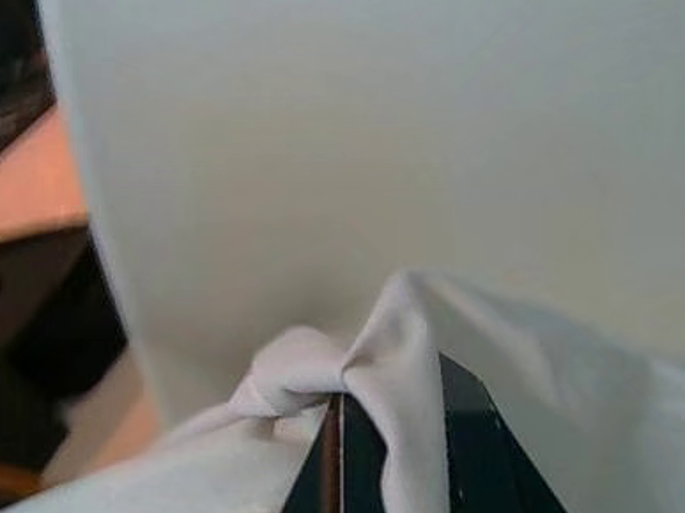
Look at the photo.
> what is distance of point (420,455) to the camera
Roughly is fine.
The depth is 7 centimetres.
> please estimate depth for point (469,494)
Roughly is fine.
7 centimetres from the camera.
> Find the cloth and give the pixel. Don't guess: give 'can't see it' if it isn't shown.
(395,381)
